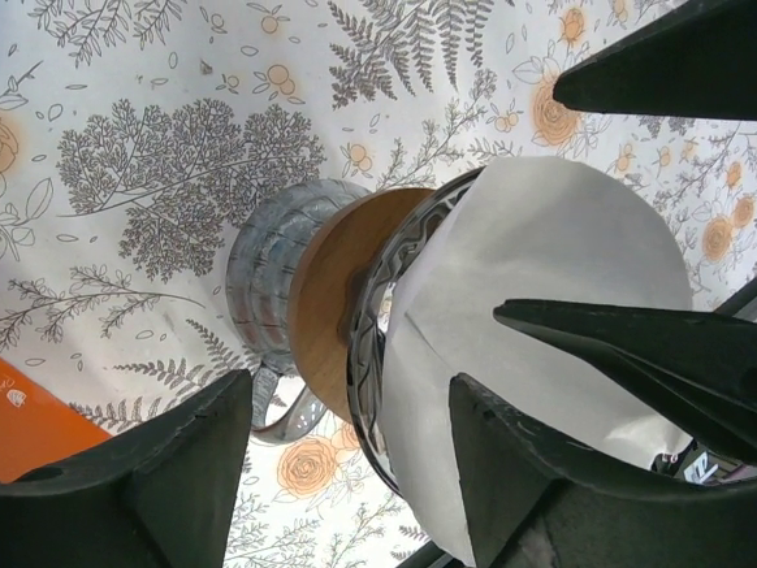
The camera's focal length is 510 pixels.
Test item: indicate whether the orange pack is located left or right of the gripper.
left
